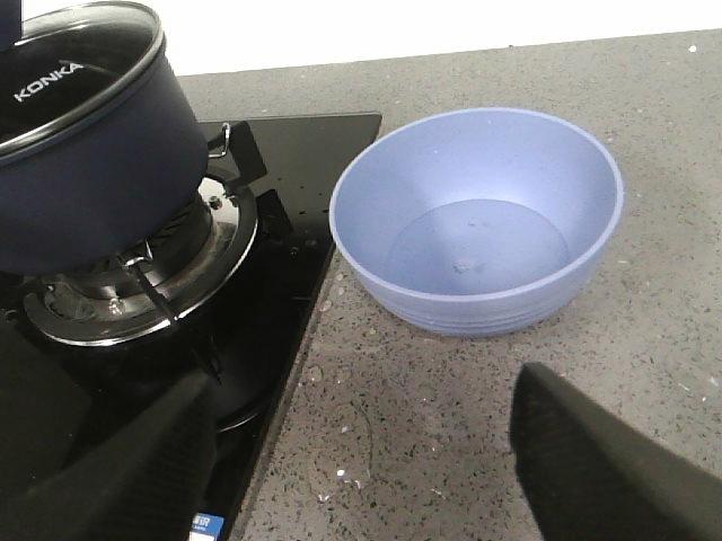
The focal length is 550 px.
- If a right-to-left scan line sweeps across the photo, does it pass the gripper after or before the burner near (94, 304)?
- before
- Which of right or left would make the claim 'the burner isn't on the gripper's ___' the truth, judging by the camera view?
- right
